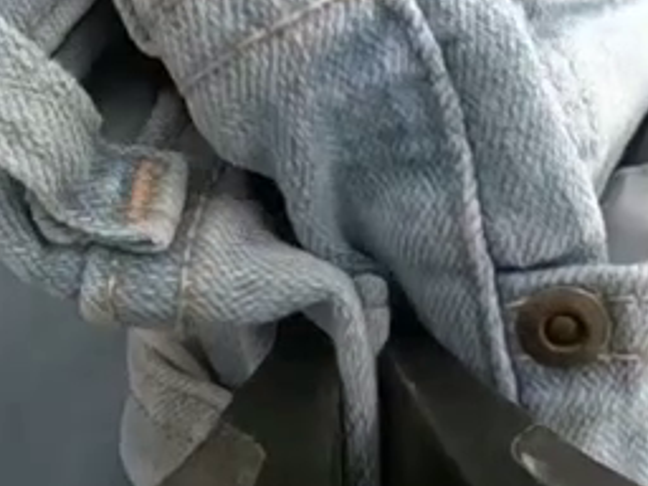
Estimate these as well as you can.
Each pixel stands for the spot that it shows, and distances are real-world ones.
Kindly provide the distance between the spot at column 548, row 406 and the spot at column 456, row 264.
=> approx. 2 centimetres
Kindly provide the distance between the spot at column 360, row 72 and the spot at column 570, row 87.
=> approx. 3 centimetres
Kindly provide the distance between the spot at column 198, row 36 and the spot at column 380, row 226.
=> approx. 3 centimetres
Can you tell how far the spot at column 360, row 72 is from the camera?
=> approx. 9 centimetres
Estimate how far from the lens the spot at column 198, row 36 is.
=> approx. 9 centimetres
